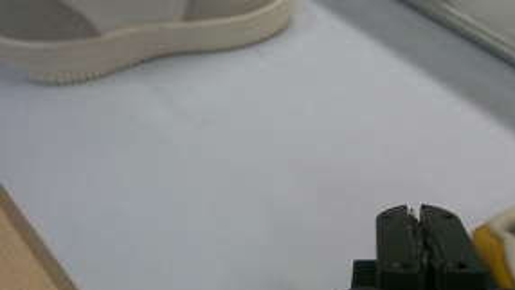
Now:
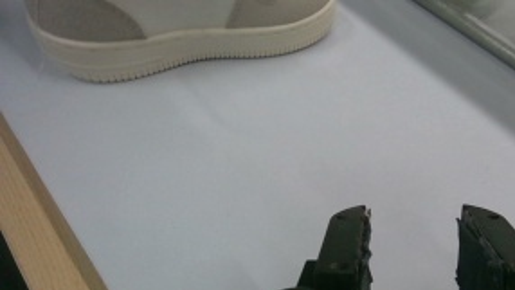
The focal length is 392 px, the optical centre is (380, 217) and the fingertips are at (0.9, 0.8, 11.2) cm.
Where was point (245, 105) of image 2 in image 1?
[209, 98]
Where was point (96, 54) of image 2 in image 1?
[49, 55]
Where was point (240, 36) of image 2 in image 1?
[198, 30]
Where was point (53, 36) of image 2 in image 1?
[3, 39]
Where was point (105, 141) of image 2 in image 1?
[65, 142]
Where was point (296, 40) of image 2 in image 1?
[256, 30]
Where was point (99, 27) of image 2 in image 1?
[49, 26]
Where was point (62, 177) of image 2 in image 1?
[22, 181]
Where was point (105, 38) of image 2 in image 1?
[57, 37]
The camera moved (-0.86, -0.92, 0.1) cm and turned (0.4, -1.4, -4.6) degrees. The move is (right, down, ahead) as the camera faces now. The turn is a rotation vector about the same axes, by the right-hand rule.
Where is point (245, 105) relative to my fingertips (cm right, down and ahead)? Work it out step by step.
In image 1: (209, 98)
Lens distortion: small
Without the rotation = (209, 98) rotated by (-0.4, 1.4, 4.6) degrees = (230, 89)
Shift in y = 89 - 105 = -16 px
Pixels from centre = 89 - 217 = -128 px
Depth = (focal length * move down - pixels from centre * move ahead) / shift = (392 * (-0.92) - (-128) * 0.1) / (-16) = (-360.64 - (-12.8)) / (-16) = -347.84 / (-16) = 21.7 cm
Right of the camera = (x - centre x) * depth / focal length = (245 - 380) * 21.7 / 392 = -7.5 cm
Down from the camera = (y - centre y) * depth / focal length = (105 - 217) * 21.7 / 392 = -6.2 cm
From the fingertips = (right, down, depth) - fingertips = (-7.5, -6.2, 21.7) - (0.9, 0.8, 11.2) = (-8.4, -7.0, 10.5) cm
Would the fingertips close on that exact spot? no
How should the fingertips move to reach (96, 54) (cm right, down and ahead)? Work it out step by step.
In image 1: (49, 55)
Lens distortion: small
Without the rotation = (49, 55) rotated by (-0.4, 1.4, 4.6) degrees = (80, 36)
Shift in y = 36 - 54 = -18 px
Pixels from centre = 36 - 217 = -181 px
Depth = (focal length * move down - pixels from centre * move ahead) / shift = (392 * (-0.92) - (-181) * 0.1) / (-18) = (-360.64 - (-18.1)) / (-18) = -342.54 / (-18) = 19.0 cm
Right of the camera ~ -13.9 cm
Down from the camera ~ -8.0 cm
From the fingertips = (right, down, depth) - fingertips = (-13.9, -8.0, 19.0) - (0.9, 0.8, 11.2) = (-14.8, -8.8, 7.8) cm
Would the fingertips close on that exact spot? no
